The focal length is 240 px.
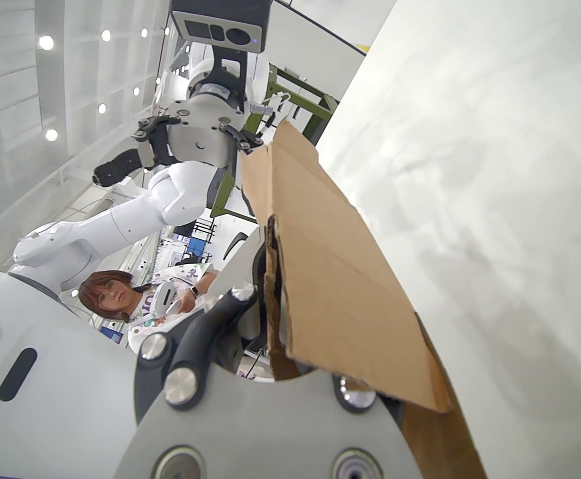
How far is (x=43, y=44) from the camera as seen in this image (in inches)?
108.63

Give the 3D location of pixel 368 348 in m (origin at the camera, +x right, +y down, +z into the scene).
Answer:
(0.023, 0.032, 0.071)

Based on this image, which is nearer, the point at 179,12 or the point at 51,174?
the point at 179,12

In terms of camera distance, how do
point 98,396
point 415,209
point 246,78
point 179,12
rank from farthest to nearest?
point 98,396, point 415,209, point 246,78, point 179,12

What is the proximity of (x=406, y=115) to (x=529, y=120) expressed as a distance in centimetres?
16.0

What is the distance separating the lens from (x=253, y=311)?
0.082 meters

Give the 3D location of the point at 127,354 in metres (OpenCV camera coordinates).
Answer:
(-0.317, 0.225, 0.441)

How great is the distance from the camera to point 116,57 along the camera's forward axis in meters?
4.175

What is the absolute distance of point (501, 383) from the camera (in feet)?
0.514

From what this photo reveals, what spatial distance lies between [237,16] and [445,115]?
240 millimetres

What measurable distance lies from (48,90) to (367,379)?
567.6 cm

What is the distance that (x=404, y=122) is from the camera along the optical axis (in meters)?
0.308

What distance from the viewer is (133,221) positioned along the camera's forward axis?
1.586 feet

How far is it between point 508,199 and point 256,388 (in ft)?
0.747

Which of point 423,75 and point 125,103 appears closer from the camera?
point 423,75

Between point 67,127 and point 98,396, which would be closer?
point 98,396

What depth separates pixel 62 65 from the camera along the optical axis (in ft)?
10.466

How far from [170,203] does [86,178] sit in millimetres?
6124

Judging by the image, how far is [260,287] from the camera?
9.1 cm

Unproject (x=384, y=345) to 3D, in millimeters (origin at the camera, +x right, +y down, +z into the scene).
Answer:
(29, 33, 75)

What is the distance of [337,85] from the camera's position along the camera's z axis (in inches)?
52.52

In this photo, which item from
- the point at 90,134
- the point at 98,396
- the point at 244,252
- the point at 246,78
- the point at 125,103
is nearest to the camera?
the point at 244,252

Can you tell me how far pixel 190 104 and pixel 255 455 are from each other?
25.1cm
